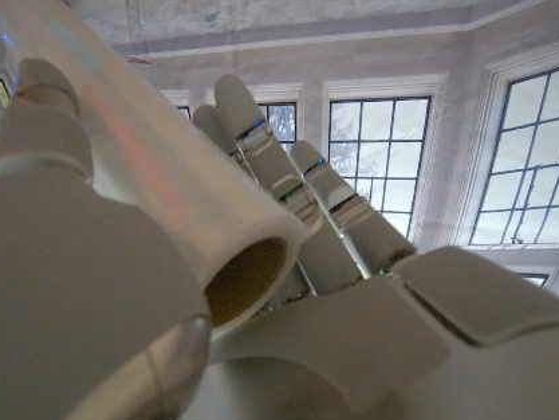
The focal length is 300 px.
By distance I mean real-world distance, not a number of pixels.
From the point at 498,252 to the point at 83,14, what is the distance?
37.49 inches

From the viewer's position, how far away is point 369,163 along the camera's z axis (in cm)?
60.0

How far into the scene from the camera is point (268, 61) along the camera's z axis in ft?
1.860

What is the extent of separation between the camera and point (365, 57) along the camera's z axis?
1.759 ft

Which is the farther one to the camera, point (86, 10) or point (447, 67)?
point (86, 10)

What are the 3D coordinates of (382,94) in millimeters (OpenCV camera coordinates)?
(179, -185, 551)

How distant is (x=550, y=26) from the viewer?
0.496m

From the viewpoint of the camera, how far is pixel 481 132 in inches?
21.56

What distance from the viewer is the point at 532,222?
587mm

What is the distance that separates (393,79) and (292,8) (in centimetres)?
20.6

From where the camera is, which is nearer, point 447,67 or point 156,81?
point 447,67

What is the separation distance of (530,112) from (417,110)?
170 millimetres

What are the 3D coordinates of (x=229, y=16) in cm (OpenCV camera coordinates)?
(-9.3, -32.2, 55.6)

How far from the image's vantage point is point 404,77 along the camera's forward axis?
53.7 centimetres

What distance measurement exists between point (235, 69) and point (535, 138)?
1.750ft

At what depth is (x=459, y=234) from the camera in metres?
0.625

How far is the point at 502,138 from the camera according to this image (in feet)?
1.793

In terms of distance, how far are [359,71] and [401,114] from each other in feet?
0.334

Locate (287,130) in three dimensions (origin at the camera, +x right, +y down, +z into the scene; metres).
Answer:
(0.013, -0.143, 0.605)

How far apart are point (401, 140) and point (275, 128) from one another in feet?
0.775

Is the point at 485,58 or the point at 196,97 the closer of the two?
the point at 485,58
